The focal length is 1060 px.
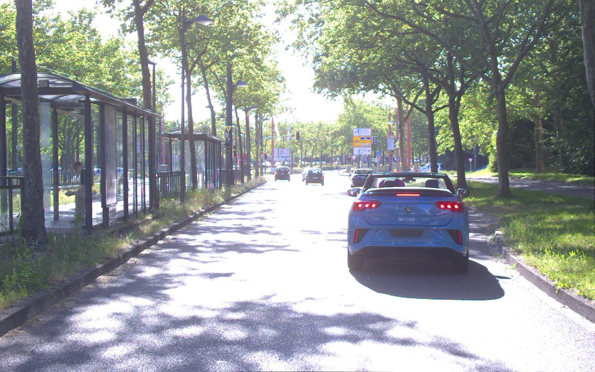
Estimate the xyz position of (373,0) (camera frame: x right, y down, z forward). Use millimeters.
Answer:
(2738, -6344, 37373)

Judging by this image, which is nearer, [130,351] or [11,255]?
[130,351]

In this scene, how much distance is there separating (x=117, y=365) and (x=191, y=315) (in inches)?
109

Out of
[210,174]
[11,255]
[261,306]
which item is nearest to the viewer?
[261,306]

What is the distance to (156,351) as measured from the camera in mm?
8675

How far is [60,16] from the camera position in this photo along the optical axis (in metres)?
63.5

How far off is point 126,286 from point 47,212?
2317mm

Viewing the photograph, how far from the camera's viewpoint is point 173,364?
812 centimetres

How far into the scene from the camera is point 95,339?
928cm

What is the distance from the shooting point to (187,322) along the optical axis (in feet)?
33.7

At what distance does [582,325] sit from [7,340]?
5.51m

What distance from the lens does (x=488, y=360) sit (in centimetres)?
864

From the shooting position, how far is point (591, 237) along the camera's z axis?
778 inches

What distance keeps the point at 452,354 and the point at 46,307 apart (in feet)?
13.9

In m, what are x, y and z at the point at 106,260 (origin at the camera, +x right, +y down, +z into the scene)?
(-2.63, 1.08, 14.78)

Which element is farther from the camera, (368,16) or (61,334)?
(368,16)

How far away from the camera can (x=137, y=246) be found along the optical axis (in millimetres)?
17745

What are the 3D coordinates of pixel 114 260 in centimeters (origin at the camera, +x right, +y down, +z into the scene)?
(-257, 110, 1509)

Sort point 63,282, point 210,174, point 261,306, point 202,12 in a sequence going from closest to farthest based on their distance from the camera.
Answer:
point 261,306, point 63,282, point 202,12, point 210,174

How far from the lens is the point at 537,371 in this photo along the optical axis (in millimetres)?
8173

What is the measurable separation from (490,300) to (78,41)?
181ft

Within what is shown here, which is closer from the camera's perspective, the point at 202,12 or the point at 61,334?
the point at 61,334

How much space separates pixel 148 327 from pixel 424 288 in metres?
4.86
